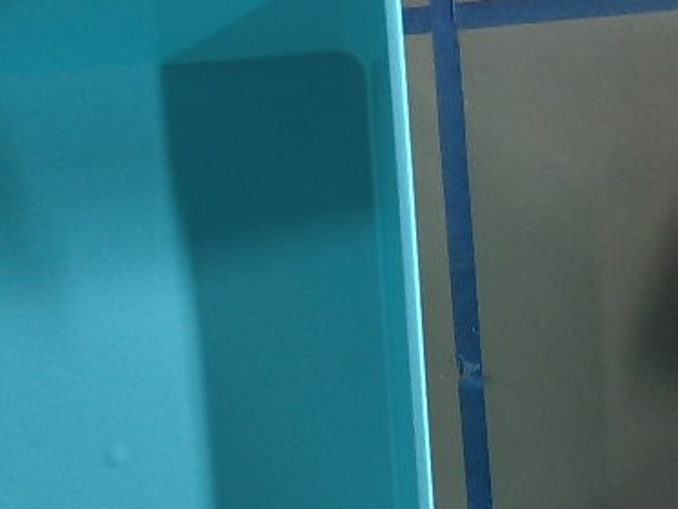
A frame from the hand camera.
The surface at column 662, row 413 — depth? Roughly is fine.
about 0.32 metres

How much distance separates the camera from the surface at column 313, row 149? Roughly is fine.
about 0.33 metres

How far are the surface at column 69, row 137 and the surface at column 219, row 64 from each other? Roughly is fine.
about 0.06 metres

